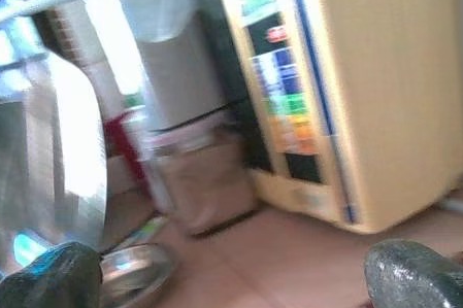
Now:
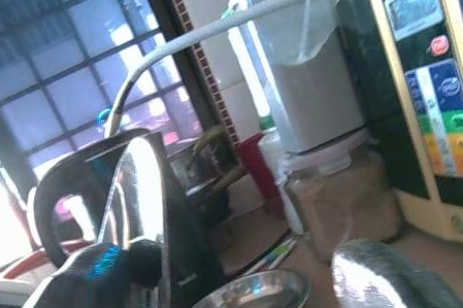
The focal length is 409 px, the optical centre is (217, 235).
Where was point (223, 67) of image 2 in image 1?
[87, 42]
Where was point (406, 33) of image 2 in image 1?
[252, 20]
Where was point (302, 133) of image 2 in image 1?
[166, 111]
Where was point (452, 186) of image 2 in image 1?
[292, 163]
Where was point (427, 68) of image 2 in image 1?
[268, 54]
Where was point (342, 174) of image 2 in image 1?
[203, 152]
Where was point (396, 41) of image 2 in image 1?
[243, 27]
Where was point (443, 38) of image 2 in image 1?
[279, 27]
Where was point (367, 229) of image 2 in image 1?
[227, 203]
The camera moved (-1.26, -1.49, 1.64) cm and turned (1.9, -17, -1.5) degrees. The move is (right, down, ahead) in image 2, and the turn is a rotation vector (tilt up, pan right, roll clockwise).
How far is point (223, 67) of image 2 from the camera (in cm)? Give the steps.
In image 1: (87, 42)
Lens distortion: small
With the camera's turn undone = (87, 42) rotated by (-1.9, 17, 1.5) degrees = (218, 65)
Parallax in x = 218 - 223 = -5 px, too small to triangulate
Depth ≈ 87.2 cm
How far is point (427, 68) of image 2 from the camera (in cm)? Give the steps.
In image 1: (268, 54)
Lens distortion: small
With the camera's turn undone = (268, 54) rotated by (-1.9, 17, 1.5) degrees = (403, 58)
Parallax in x = 403 - 427 = -24 px
Pixels from centre = 403 - 217 = 186 px
Depth = (focal length * move right - pixels from centre * move ahead) / parallax = (409 * (-1.26) - 186 * 1.64) / (-24) = (-515.34 - 305.04) / (-24) = -820.38 / (-24) = 34.2 cm
